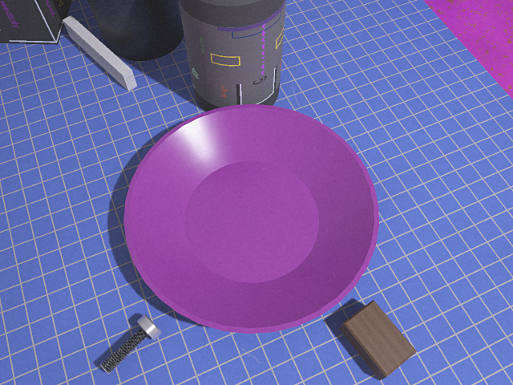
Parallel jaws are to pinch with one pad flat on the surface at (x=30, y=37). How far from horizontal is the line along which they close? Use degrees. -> 0°
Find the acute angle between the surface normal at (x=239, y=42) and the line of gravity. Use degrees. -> 90°
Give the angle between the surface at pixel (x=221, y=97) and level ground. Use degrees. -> 90°
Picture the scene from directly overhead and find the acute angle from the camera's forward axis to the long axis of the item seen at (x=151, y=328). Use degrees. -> 43°
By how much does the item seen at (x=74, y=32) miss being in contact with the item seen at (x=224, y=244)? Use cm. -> 6.9 centimeters
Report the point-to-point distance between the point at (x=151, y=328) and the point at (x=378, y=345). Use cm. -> 12.9 centimeters
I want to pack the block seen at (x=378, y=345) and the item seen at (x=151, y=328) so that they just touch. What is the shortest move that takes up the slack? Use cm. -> 10.5 centimeters
